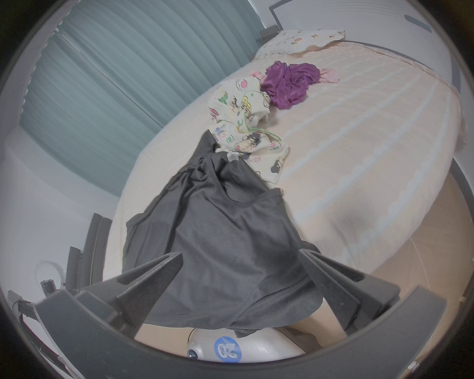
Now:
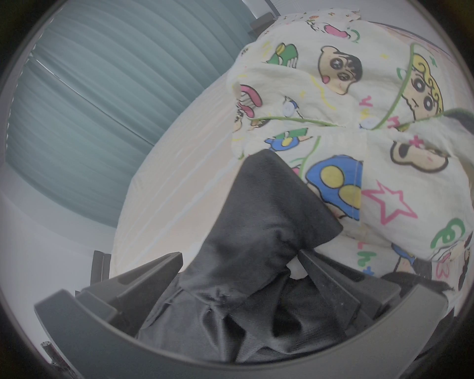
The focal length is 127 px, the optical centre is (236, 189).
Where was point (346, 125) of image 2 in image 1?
[232, 122]
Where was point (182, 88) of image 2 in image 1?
[193, 83]
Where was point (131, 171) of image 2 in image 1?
[140, 146]
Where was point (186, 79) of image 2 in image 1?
[197, 76]
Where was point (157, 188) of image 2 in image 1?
[168, 152]
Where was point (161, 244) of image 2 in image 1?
[169, 173]
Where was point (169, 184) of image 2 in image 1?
[177, 148]
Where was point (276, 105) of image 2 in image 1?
[222, 115]
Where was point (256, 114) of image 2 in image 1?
[217, 118]
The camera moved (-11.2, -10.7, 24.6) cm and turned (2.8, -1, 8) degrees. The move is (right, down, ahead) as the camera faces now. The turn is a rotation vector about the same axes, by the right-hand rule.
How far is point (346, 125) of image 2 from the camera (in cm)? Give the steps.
In image 1: (232, 122)
Lens distortion: too large to triangulate
Depth ≈ 7.2 cm
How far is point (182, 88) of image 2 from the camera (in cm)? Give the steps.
In image 1: (193, 83)
Lens distortion: too large to triangulate
Depth ≈ 94.2 cm
